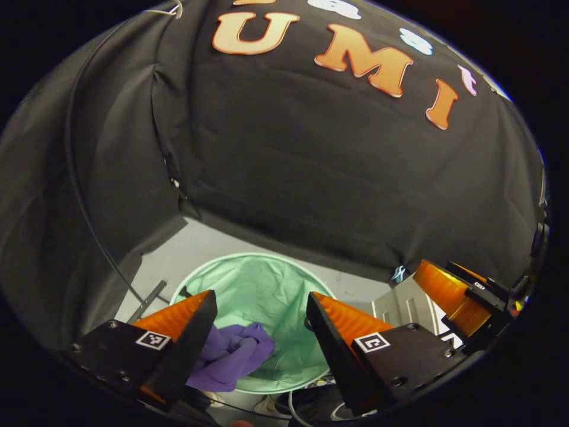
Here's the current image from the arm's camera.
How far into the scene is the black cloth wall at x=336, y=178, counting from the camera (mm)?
765 mm.
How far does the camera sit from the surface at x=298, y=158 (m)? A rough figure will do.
0.74 m.
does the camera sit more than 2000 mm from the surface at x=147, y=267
No.
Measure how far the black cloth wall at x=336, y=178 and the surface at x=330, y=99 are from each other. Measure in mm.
365 mm.
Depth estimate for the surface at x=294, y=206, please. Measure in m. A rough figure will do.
0.89 m.
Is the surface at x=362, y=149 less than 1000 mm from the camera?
Yes.
